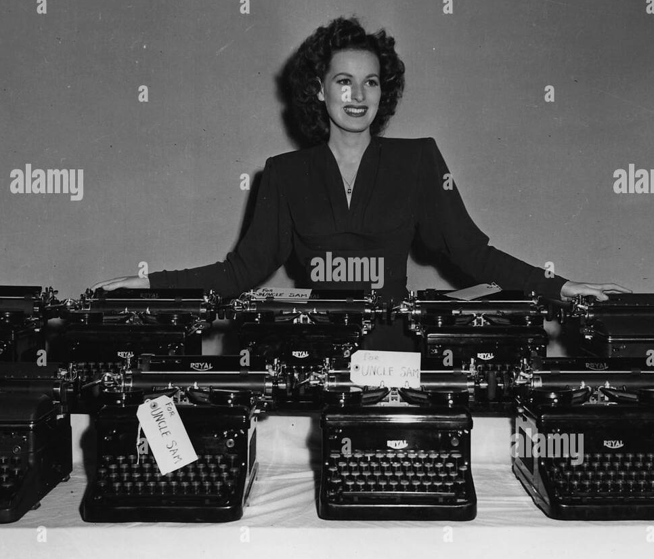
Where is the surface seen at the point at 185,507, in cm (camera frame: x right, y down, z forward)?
(-36, 58, 174)

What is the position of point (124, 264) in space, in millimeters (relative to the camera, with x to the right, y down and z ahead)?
(-1307, -95, 4503)

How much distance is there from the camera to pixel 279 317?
98.6 inches

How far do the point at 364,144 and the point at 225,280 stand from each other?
1.08 meters

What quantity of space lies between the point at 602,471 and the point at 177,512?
113cm

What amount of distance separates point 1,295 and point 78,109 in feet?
6.78

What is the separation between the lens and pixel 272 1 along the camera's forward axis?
14.2ft

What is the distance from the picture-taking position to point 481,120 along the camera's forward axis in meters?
4.37

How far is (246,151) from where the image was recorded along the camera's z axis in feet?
14.5

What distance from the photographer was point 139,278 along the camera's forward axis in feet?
10.1

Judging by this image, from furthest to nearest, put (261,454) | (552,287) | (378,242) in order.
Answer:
(378,242) → (552,287) → (261,454)

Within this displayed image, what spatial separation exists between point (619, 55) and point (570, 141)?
601 mm

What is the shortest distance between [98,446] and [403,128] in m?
3.10

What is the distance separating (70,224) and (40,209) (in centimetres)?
22

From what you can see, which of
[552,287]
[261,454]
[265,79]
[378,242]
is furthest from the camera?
[265,79]

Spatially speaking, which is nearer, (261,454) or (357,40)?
(261,454)

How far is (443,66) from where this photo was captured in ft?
14.3

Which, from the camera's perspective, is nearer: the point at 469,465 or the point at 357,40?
the point at 469,465

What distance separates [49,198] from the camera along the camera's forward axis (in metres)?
4.52

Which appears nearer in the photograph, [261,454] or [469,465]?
[469,465]

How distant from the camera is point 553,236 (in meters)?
4.42

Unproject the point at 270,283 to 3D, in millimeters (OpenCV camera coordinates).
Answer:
(-359, 27, 4397)

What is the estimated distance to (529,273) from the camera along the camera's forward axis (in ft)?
10.7
